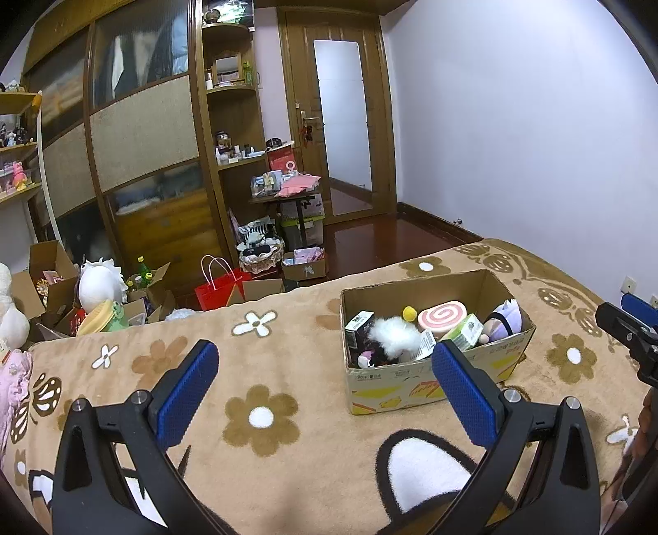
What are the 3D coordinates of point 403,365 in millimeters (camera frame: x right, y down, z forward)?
(78, 97, 234)

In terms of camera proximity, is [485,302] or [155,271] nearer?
[485,302]

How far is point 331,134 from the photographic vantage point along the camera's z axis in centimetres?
192.8

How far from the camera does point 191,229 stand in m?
1.33

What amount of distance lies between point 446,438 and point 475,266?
17.37 inches

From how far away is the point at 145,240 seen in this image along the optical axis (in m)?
1.25

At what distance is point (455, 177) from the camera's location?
5.230ft

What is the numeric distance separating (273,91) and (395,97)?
1.10 metres

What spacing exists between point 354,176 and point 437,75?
1.17 meters

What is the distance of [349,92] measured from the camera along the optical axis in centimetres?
177.9

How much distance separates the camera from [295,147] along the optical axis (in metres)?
1.82

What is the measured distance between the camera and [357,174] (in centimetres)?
215.6

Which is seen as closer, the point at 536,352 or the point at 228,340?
the point at 536,352

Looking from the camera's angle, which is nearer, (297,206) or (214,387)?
(214,387)

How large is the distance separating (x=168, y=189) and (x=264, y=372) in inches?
51.96

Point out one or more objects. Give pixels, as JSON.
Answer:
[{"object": "cardboard box", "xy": [431, 382]}]

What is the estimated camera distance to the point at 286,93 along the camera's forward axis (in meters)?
1.59

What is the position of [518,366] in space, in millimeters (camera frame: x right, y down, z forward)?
(303, 153, 292)
